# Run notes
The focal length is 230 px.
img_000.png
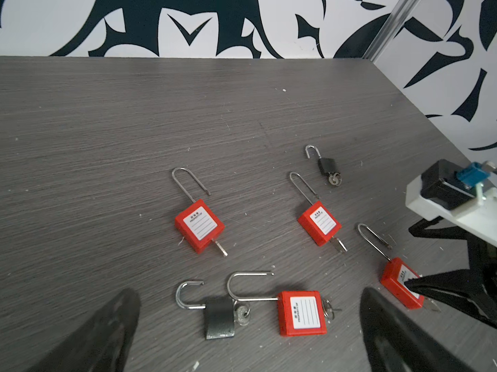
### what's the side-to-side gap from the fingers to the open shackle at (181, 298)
My estimate is 6.5 cm to the left.

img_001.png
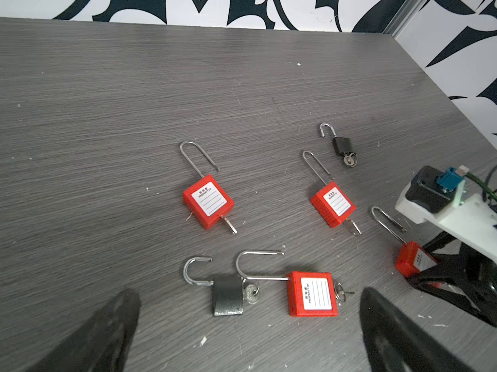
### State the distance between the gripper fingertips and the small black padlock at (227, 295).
I estimate 13.9 cm.

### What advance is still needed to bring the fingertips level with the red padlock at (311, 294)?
Close to 9.4 cm.

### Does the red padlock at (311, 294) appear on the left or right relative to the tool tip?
Should be right.

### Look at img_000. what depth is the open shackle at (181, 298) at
23.7 cm from the camera.

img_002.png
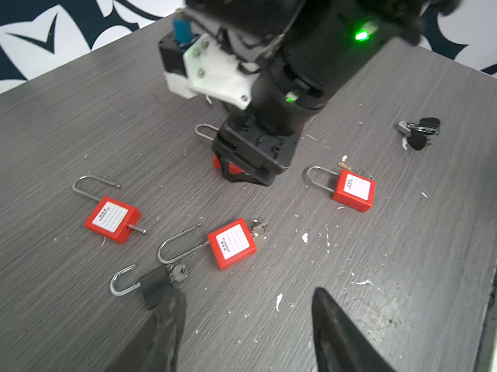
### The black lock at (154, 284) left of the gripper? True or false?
True.

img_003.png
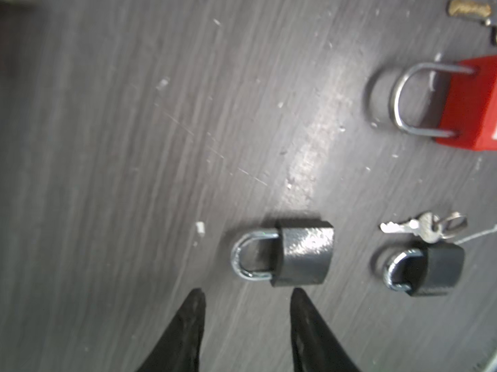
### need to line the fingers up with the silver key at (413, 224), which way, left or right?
Right, judging by the image.

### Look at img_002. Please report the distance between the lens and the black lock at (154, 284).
Around 23.8 cm.

